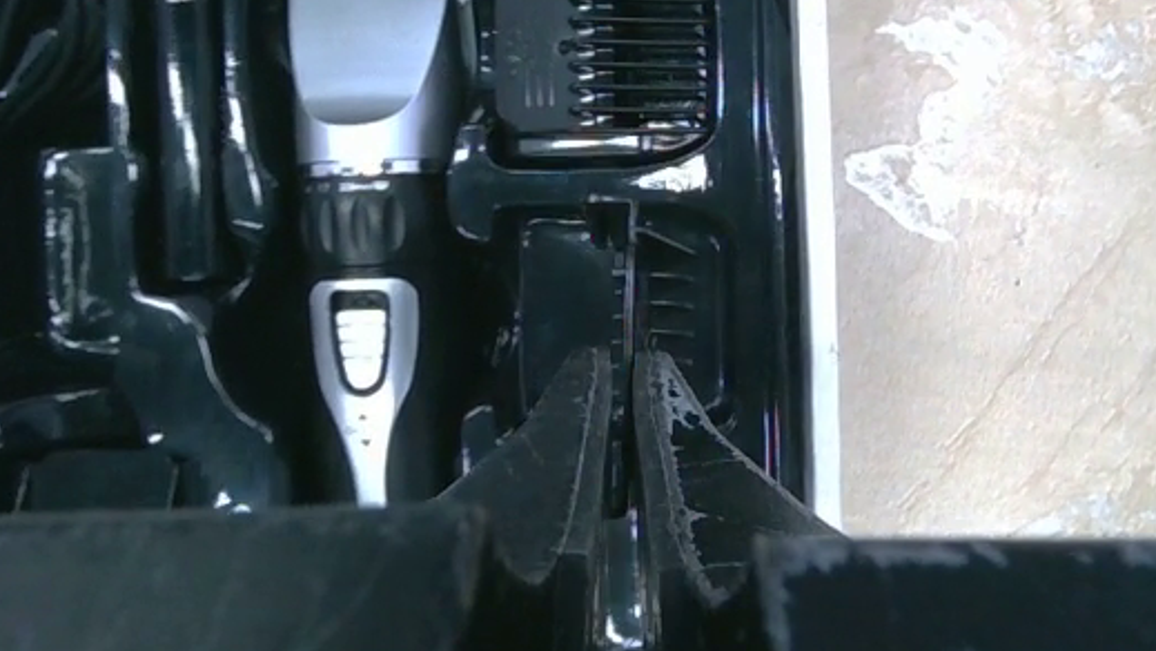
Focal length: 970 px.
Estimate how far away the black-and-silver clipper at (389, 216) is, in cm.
21.5
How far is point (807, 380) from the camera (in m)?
0.196
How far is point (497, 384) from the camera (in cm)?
21.3
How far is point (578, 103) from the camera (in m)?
0.209
